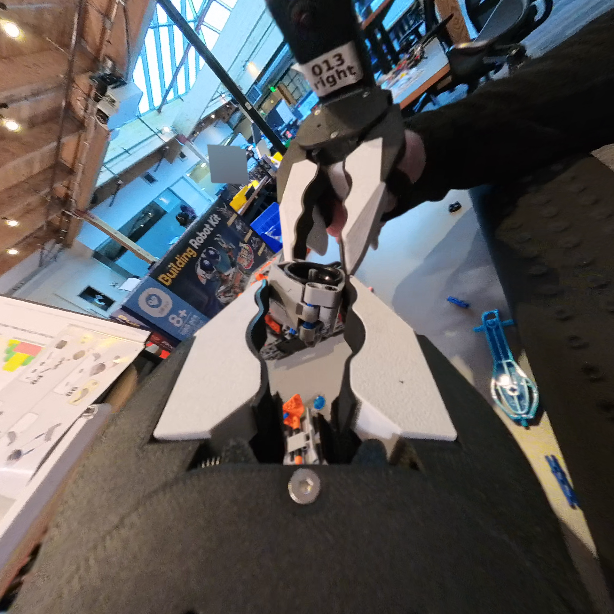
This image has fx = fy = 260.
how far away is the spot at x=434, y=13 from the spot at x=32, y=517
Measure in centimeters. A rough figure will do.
About 352 centimetres.
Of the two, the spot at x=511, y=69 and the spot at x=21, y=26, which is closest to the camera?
The spot at x=511, y=69.
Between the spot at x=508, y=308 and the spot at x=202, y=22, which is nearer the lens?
The spot at x=508, y=308.
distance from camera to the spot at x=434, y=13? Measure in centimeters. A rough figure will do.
About 215 centimetres.
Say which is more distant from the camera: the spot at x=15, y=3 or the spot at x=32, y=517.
The spot at x=15, y=3.
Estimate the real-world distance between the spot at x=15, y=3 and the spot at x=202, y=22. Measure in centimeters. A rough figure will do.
About 349 centimetres.
